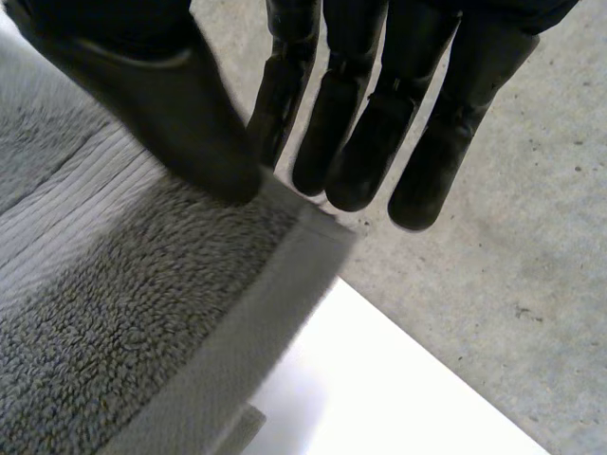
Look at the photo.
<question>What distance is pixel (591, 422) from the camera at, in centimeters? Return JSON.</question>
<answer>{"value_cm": 39.3}</answer>
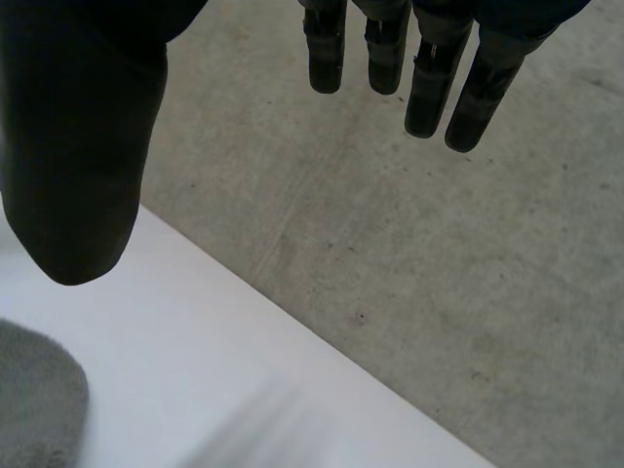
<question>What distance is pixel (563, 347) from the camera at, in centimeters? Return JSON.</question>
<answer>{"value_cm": 56.7}</answer>
